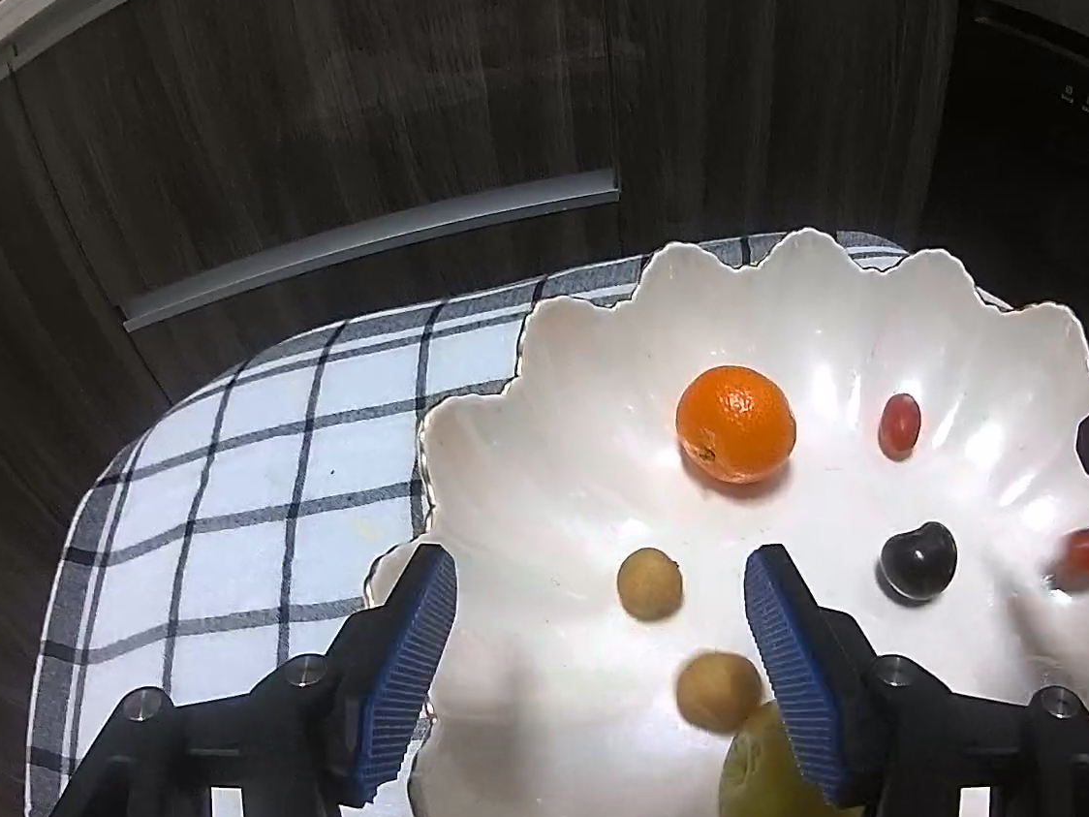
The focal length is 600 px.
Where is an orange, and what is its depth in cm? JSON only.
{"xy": [734, 424], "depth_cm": 20.9}
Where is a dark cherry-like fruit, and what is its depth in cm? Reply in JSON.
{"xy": [918, 561], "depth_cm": 17.8}
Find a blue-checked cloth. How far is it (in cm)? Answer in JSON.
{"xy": [249, 501], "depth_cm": 24.7}
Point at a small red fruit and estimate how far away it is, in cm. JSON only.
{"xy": [900, 424], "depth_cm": 23.0}
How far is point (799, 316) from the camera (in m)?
0.253
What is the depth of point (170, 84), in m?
0.384
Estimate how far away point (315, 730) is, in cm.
6.5
